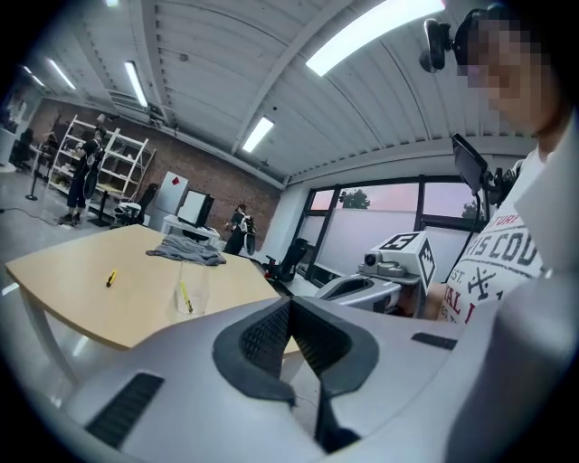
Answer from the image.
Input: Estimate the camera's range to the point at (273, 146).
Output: 289 cm
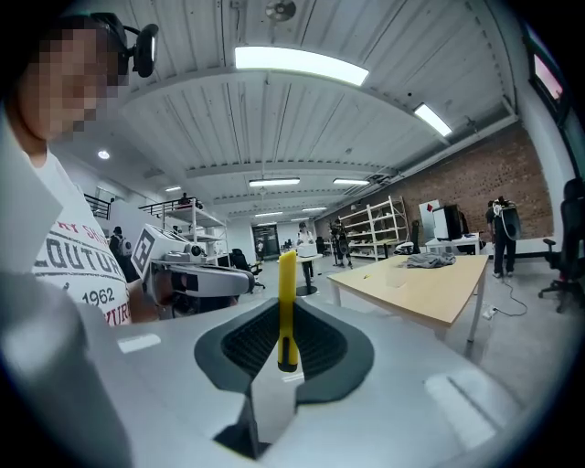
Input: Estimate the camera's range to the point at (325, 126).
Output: 203 cm
